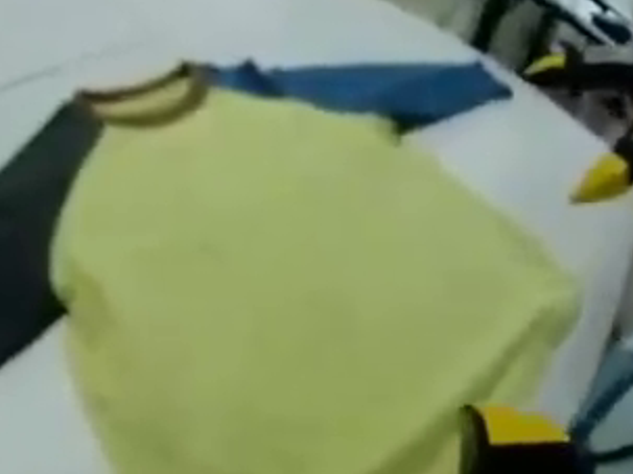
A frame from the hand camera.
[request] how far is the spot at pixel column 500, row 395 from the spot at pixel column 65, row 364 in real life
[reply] 27.6 cm
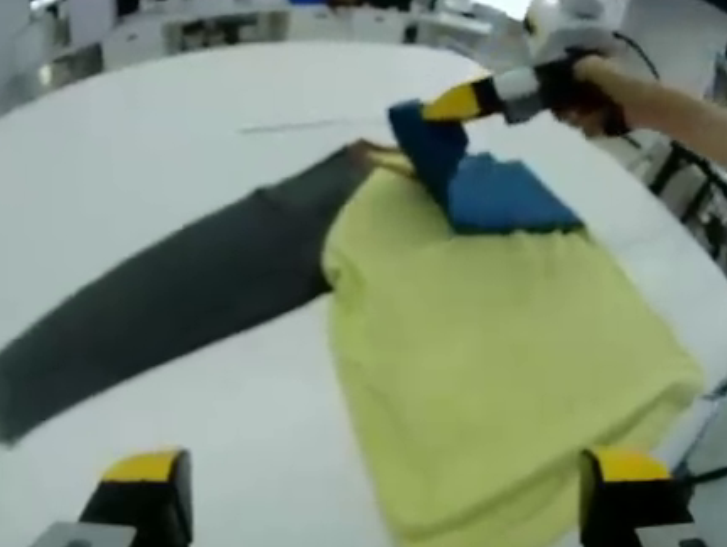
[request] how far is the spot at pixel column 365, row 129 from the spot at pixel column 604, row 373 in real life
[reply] 42.1 cm
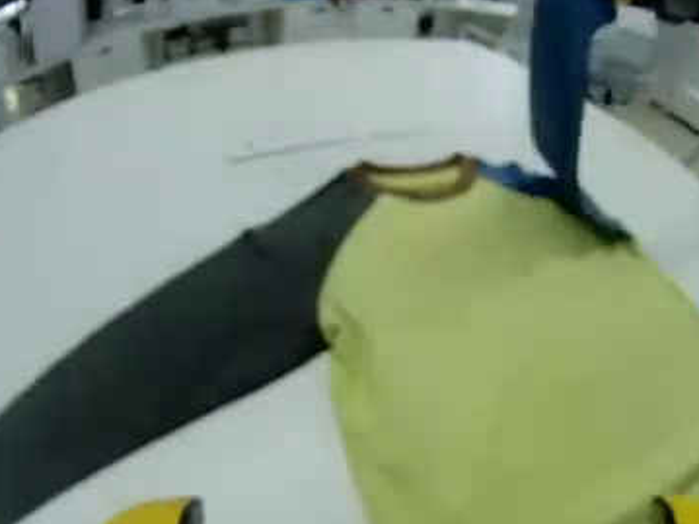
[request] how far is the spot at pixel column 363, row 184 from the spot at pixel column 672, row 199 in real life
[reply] 44.8 cm
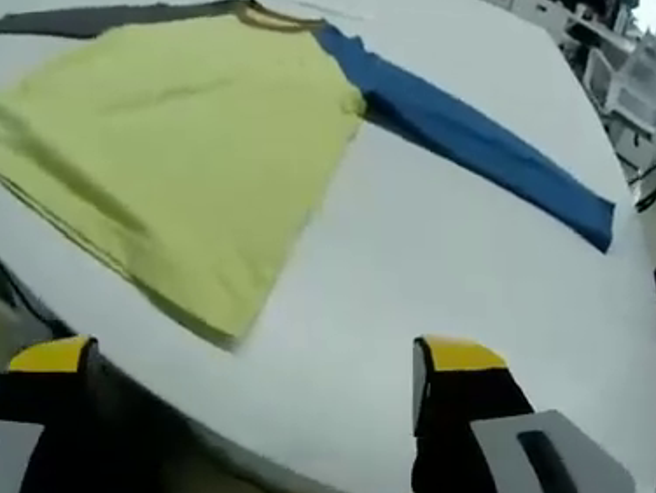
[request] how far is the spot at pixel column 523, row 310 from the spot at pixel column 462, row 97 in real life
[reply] 28.2 cm
